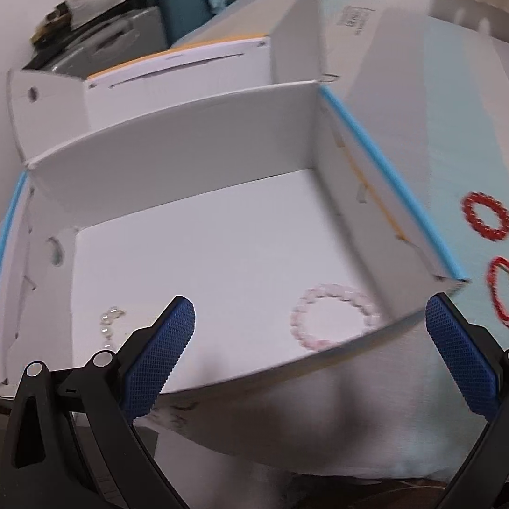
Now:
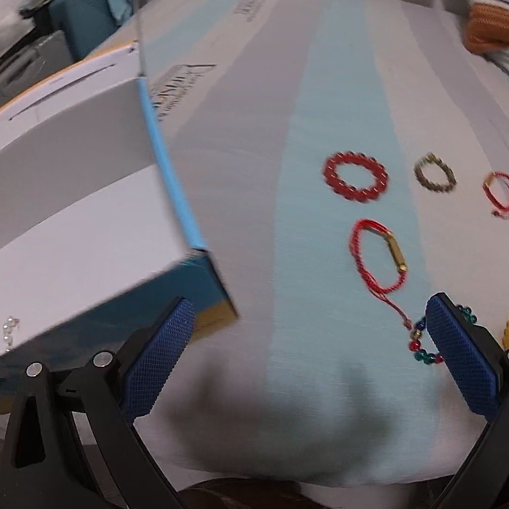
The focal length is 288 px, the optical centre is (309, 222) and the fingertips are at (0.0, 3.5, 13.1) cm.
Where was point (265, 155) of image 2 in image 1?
[414, 183]
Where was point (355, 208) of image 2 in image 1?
[488, 245]
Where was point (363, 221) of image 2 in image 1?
[497, 258]
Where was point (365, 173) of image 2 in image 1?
[493, 215]
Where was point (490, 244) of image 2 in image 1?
out of view
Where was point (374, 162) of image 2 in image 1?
[499, 205]
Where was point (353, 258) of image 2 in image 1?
[489, 289]
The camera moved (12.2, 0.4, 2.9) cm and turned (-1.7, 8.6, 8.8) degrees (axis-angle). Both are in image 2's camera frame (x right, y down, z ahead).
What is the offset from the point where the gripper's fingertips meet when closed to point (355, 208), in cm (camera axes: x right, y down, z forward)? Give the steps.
Same point in image 1: (488, 245)
Lens distortion: too large to triangulate
Depth ~ 29.5 cm
Right of the camera = (x - centre x) * depth / focal length = (355 - 309) * 29.5 / 288 = 4.7 cm
Down from the camera = (y - centre y) * depth / focal length = (208 - 222) * 29.5 / 288 = -1.4 cm
Offset = (right, down, depth) - fingertips = (4.7, -1.4, 29.5) - (0.0, 3.5, 13.1) = (4.7, -4.9, 16.4) cm
Is that point where the fingertips would close? no
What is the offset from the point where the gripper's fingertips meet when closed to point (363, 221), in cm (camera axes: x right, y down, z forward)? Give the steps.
Same point in image 1: (497, 258)
Lens distortion: too large to triangulate
Depth ~ 27.8 cm
Right of the camera = (x - centre x) * depth / focal length = (363 - 309) * 27.8 / 288 = 5.2 cm
Down from the camera = (y - centre y) * depth / focal length = (221 - 222) * 27.8 / 288 = -0.1 cm
Offset = (right, down, depth) - fingertips = (5.2, -0.1, 27.8) - (0.0, 3.5, 13.1) = (5.2, -3.6, 14.7) cm
Is that point where the fingertips would close? no
